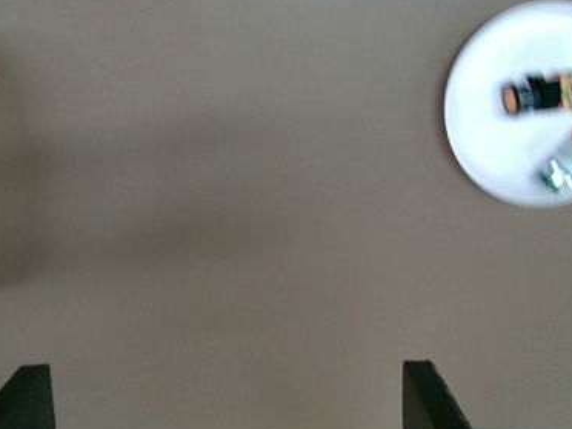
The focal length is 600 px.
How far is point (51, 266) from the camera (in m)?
0.606
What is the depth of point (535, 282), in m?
0.594
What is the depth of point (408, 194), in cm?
57.9
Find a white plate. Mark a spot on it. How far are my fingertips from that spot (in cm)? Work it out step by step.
Where the fingertips would meet: pixel (227, 374), depth ≈ 16.4 cm
White plate: pixel (548, 36), depth ≈ 54.0 cm
Forward = object depth − fingertip depth = 54.0 − 16.4 = 37.6 cm
Right of the fingertips ≈ 26.7 cm
Down from the fingertips ≈ -17.1 cm
Straight-line distance = √(forward² + right² + down²) = √(37.6² + 26.7² + (-17.1)²) = 49.2 cm
